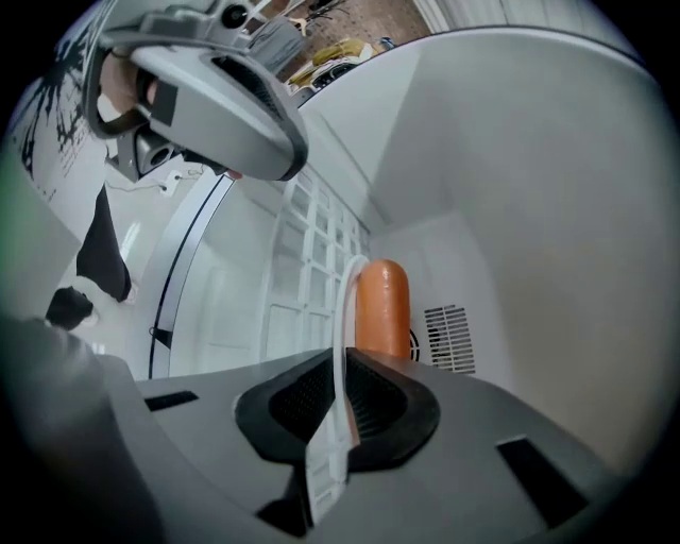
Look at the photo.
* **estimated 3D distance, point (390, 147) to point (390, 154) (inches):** 0.3
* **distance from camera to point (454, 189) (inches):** 6.0
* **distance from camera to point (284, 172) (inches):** 2.8
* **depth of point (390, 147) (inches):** 4.9
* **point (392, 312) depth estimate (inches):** 4.7
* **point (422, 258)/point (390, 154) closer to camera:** point (390, 154)
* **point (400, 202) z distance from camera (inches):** 7.3
